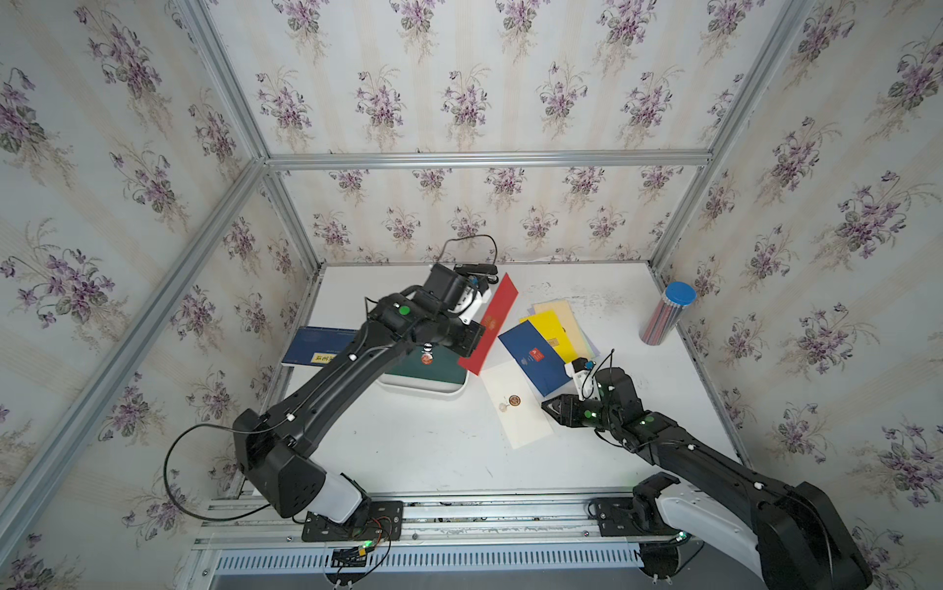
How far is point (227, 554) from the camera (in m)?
0.715
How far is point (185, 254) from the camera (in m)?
0.702
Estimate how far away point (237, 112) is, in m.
0.844
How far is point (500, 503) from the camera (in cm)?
78.5
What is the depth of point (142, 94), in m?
0.628
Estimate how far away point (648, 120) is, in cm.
92.5
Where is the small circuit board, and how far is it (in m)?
(348, 555), 0.717 m
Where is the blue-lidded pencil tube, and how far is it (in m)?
(659, 321), 0.953 m
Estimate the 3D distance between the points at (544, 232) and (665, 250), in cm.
41.8
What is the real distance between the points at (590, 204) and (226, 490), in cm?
121.8
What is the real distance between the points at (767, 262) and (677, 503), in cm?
59.0
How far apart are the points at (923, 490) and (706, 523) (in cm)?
33.6
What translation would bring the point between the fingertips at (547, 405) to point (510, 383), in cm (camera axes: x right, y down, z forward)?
-7.8, -2.8, 10.1
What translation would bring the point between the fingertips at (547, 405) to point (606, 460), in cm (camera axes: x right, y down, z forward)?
13.4, 12.0, -2.0
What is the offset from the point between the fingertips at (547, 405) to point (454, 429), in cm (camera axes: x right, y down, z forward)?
-22.1, 6.5, 2.2
